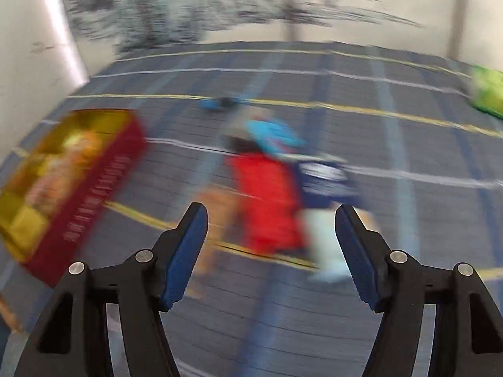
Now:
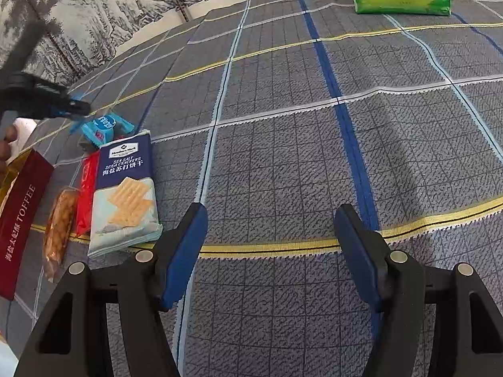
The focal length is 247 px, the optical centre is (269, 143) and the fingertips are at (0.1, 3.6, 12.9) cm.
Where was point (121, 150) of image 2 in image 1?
[316, 169]
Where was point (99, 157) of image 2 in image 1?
[280, 167]
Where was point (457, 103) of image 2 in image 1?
out of view
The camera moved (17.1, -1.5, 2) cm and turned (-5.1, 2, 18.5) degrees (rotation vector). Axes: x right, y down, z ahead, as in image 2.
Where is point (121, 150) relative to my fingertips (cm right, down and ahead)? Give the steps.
Match in image 1: (316, 169)
Lens distortion: too large to triangulate
Estimated depth ≈ 19.4 cm
Right of the camera ≈ -13.4 cm
Down from the camera ≈ 0.6 cm
From the fingertips = (right, down, depth) − fingertips = (-13.4, 0.6, 19.4) − (0.1, 3.6, 12.9) = (-13.5, -3.0, 6.5) cm
Between the fingers? no
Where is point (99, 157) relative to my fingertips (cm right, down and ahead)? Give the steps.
Match in image 1: (280, 167)
Lens distortion: too large to triangulate
Estimated depth ≈ 18.8 cm
Right of the camera ≈ -15.6 cm
Down from the camera ≈ 1.3 cm
From the fingertips = (right, down, depth) − fingertips = (-15.6, 1.3, 18.8) − (0.1, 3.6, 12.9) = (-15.7, -2.3, 5.9) cm
Between the fingers? no
